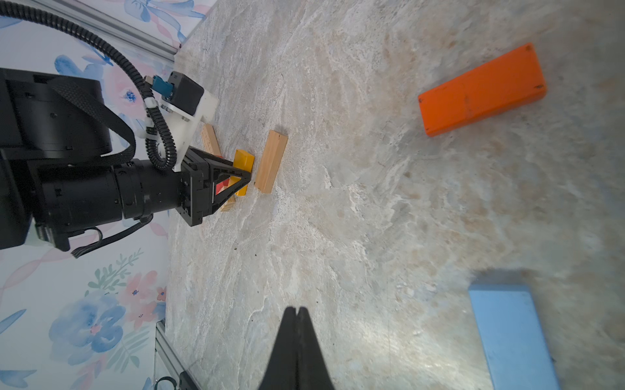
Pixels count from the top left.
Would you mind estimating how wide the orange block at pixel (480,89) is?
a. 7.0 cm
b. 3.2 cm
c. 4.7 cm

b

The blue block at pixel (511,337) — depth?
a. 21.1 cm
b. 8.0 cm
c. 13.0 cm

c

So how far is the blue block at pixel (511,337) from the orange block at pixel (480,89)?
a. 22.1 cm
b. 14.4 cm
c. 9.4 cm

b

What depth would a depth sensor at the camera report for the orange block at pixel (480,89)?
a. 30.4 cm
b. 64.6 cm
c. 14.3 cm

c

